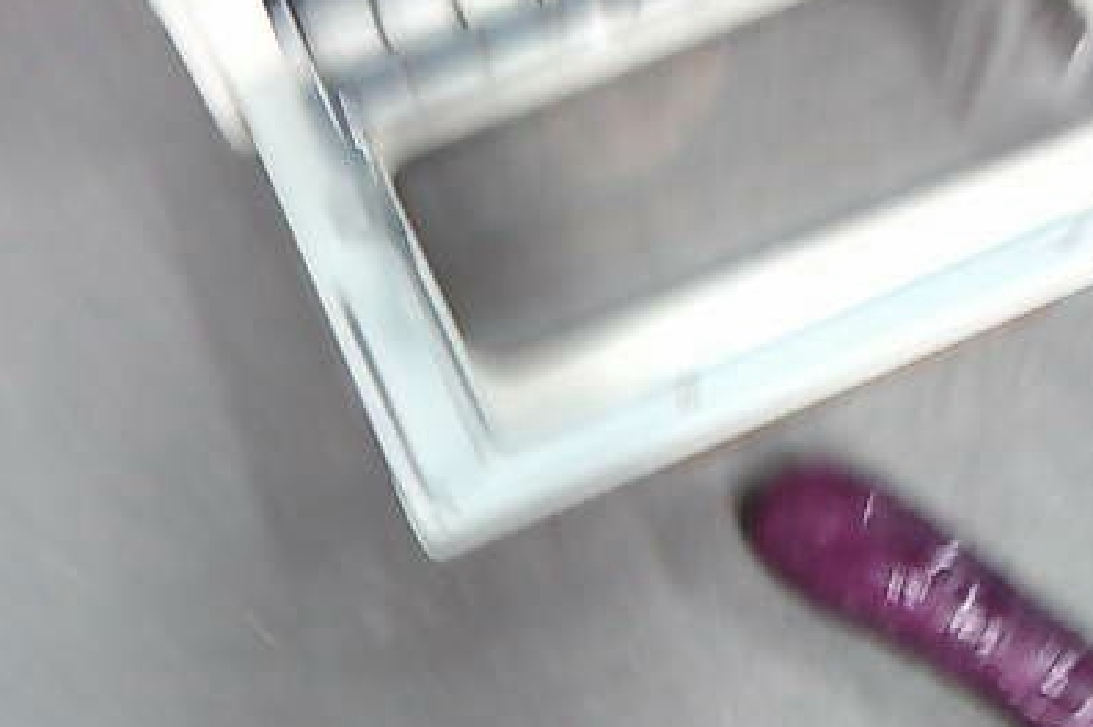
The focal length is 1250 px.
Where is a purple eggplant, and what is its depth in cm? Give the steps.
Position in the image: (876, 565)
Edges: (995, 704), (1054, 617)
Size in pixels = sqrt((1054 - 995)^2 + (704 - 617)^2) = 105 px
Real size ≈ 2.9 cm
Depth = focal length * real size / size in pixels = 1250 * 2.9 / 105 = 34.5 cm
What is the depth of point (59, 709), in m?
0.378
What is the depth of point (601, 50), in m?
0.395
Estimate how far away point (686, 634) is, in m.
0.379
